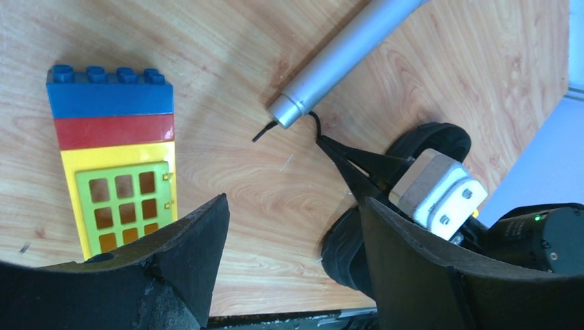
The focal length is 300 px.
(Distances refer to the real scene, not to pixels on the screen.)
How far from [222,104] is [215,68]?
29mm

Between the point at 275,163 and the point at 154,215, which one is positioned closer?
the point at 154,215

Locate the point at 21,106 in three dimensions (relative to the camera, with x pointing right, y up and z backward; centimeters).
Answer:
(-16.5, 3.6, -17.5)

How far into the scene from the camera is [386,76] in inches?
13.59

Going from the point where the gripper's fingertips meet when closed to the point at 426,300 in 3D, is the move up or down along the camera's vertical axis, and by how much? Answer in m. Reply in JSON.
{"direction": "down", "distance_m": 0.017}

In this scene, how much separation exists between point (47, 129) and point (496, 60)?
584 millimetres

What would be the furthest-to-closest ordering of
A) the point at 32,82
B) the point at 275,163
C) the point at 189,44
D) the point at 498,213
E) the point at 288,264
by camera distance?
the point at 498,213 → the point at 288,264 → the point at 275,163 → the point at 189,44 → the point at 32,82

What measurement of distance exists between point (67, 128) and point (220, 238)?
4.47 inches

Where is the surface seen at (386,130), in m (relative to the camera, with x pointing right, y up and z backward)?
(0.117, 0.049, -0.393)

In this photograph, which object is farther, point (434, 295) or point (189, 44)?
point (189, 44)

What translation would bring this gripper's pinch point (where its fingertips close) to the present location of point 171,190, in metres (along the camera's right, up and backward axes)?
(-0.091, 0.001, -0.070)

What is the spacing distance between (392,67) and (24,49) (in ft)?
1.06

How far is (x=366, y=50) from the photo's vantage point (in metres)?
0.27

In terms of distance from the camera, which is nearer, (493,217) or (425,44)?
(425,44)

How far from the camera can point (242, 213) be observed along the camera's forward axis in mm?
314

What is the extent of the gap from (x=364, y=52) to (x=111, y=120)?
20.8 centimetres

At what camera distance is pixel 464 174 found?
166 millimetres

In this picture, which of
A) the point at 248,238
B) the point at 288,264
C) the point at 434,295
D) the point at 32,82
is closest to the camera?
the point at 434,295

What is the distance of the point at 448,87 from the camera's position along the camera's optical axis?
0.43 m

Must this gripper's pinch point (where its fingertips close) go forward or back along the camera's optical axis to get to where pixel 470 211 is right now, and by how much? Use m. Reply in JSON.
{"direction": "forward", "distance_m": 0.027}

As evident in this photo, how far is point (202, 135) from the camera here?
0.25 metres

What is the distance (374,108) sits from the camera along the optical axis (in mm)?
360

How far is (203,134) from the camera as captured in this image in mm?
249

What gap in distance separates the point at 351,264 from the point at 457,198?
0.819 ft

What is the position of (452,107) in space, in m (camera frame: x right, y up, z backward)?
(0.245, 0.095, -0.466)

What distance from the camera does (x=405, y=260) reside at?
91 millimetres

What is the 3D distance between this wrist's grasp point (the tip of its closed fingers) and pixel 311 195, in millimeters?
218
